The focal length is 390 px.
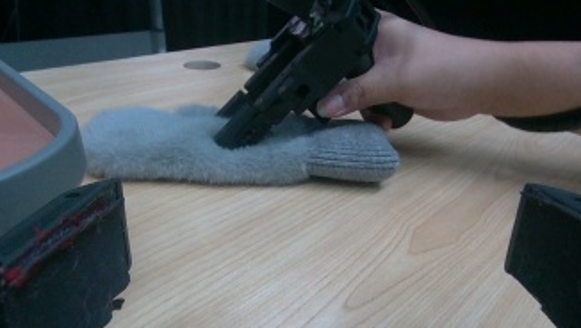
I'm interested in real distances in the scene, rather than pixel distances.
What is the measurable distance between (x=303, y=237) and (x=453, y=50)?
0.166m

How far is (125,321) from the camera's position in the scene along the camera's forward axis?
0.161 metres

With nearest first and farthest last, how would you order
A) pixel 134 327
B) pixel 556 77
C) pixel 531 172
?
pixel 134 327
pixel 556 77
pixel 531 172

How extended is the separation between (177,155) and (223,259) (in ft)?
0.294

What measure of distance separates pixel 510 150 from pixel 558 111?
0.278ft

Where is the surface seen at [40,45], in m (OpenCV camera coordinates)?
(-0.821, -0.388, 1.258)

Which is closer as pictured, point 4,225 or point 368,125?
point 4,225

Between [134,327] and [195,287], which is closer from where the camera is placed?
[134,327]

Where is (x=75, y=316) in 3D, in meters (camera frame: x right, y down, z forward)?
(-0.039, 0.027, 0.067)

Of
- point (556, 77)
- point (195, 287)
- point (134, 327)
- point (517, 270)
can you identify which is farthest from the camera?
point (556, 77)

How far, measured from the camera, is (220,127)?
282 millimetres

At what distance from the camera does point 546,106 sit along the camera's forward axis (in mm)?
269

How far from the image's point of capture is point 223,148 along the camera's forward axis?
0.266m

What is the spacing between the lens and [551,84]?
261 mm

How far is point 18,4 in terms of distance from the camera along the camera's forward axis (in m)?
1.284

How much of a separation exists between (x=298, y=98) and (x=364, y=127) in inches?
2.73

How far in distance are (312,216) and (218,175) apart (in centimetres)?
7.2

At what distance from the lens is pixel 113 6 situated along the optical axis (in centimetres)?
141.2

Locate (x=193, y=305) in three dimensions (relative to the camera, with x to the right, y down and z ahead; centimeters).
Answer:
(-4.4, 6.4, 17.1)

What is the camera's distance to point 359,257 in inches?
8.23

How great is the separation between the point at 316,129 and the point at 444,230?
116mm

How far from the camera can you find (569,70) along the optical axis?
10.06 inches

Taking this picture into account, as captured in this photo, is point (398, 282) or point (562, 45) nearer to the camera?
point (398, 282)
